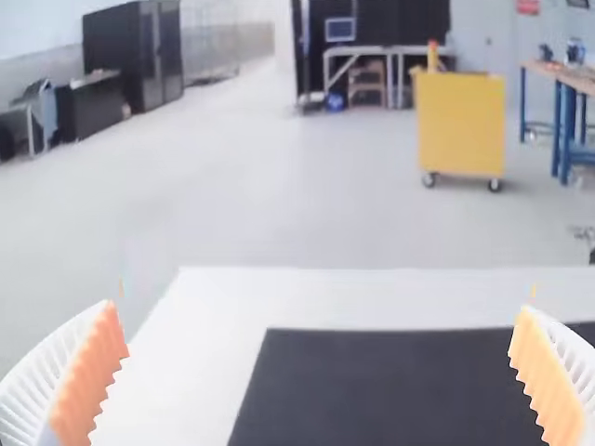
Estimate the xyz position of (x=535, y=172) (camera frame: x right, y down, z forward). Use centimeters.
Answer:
(189.4, -52.9, 416.1)

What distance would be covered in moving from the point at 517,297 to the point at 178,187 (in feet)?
11.81

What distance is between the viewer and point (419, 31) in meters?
6.16

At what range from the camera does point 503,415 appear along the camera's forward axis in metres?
0.64

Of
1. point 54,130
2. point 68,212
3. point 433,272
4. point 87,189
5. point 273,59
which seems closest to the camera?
point 433,272

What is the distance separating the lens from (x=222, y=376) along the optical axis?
0.76 meters

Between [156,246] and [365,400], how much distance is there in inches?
104.56

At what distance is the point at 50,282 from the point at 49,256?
0.39 meters

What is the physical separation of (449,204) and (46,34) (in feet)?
16.96

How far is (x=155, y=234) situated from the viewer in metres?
3.28

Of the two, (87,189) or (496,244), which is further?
(87,189)

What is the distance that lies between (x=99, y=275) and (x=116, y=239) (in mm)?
508

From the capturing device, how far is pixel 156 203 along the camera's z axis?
3.79 m

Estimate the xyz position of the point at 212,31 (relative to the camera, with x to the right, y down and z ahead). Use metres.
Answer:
(-1.581, -2.936, 6.832)

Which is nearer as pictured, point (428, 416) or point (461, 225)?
point (428, 416)

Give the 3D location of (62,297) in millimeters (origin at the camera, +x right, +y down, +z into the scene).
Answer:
(-1462, 372, 2547)

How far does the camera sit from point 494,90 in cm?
332.3

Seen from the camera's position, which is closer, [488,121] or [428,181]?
[488,121]

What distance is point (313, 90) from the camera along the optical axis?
22.168ft

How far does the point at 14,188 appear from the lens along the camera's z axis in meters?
4.52

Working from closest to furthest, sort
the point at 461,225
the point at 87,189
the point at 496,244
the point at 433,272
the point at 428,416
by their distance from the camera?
the point at 428,416 < the point at 433,272 < the point at 496,244 < the point at 461,225 < the point at 87,189

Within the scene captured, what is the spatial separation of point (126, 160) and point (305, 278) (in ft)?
14.63

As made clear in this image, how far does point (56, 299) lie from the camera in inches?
99.50
